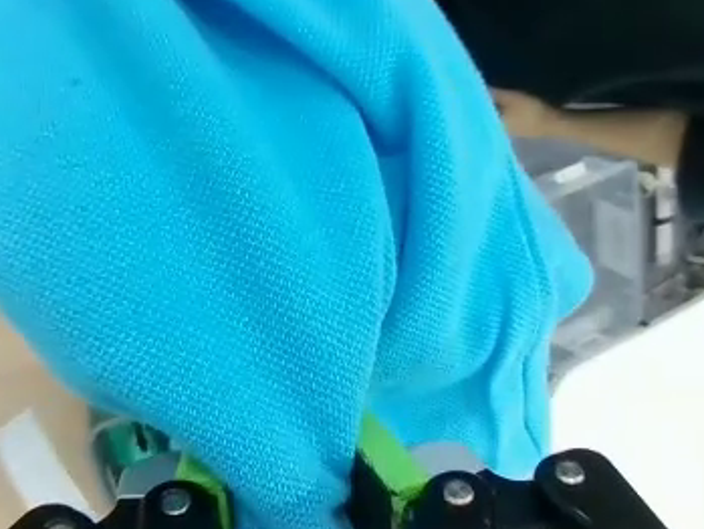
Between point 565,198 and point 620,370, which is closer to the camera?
point 620,370

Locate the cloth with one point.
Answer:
(212, 267)

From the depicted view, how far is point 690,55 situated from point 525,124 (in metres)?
0.298

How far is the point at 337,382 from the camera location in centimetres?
11.4

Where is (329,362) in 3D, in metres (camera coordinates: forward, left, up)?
(0.113, 0.003, -0.015)

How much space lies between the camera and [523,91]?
82.8 centimetres

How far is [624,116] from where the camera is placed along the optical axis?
76.9 centimetres

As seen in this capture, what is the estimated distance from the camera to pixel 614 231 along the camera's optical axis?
6.522 feet

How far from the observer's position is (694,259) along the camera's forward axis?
89.94 inches

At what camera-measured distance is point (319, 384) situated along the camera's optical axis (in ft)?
0.372

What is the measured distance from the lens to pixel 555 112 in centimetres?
82.6

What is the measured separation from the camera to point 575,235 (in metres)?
1.990

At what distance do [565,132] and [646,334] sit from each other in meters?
0.314

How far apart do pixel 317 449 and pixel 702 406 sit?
114.3 centimetres

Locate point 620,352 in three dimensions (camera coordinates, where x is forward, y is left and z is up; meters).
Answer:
(0.945, -0.363, -0.121)

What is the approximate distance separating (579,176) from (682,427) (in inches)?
35.86
